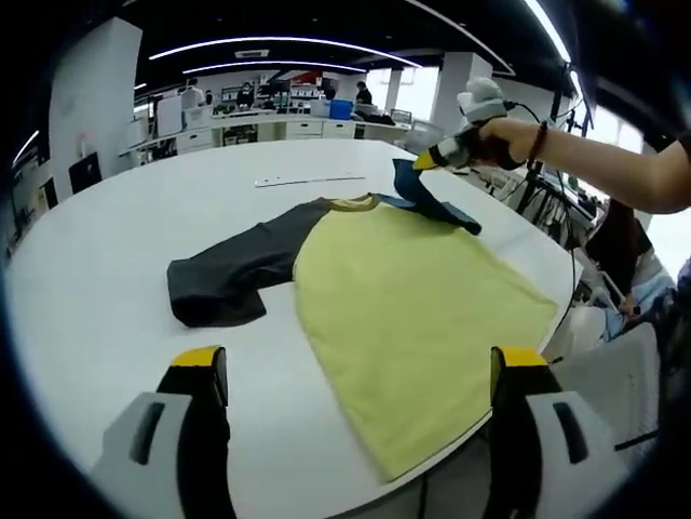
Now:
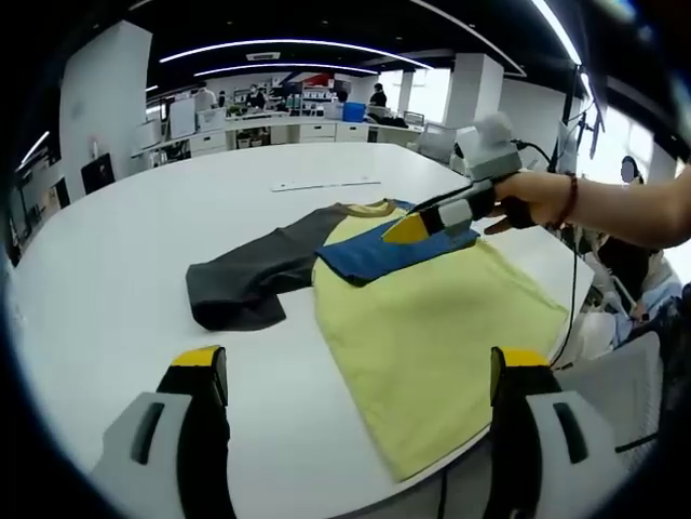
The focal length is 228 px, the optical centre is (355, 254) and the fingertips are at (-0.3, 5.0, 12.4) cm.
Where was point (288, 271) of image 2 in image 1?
[269, 266]
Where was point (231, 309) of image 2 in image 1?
[211, 305]
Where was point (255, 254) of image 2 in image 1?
[236, 249]
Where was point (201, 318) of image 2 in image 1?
[180, 314]
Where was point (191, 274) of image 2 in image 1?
[172, 270]
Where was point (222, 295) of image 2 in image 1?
[202, 290]
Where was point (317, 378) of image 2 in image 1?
[300, 376]
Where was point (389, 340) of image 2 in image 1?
[373, 336]
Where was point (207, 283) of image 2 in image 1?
[188, 279]
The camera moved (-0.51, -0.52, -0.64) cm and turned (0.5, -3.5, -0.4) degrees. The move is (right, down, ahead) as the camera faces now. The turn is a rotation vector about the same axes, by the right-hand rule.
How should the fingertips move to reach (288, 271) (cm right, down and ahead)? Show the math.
Match in image 1: (269, 266)
Lens distortion: small
Without the rotation = (269, 266) rotated by (-0.5, 3.5, 0.4) degrees = (284, 267)
Disparity in x = 284 - 288 = -4 px, too small to triangulate
Estimated depth ~ 28.5 cm
Right of the camera ~ -8.6 cm
Down from the camera ~ 2.3 cm
Offset = (right, down, depth) - fingertips = (-8.6, 2.3, 28.5) - (-0.3, 5.0, 12.4) = (-8.3, -2.7, 16.1) cm
Between the fingers? no
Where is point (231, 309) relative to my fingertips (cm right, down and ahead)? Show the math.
Match in image 1: (211, 305)
Lens distortion: too large to triangulate
Estimated depth ~ 22.0 cm
Right of the camera ~ -13.7 cm
Down from the camera ~ 6.1 cm
Offset = (right, down, depth) - fingertips = (-13.7, 6.1, 22.0) - (-0.3, 5.0, 12.4) = (-13.4, 1.1, 9.6) cm
Between the fingers? no
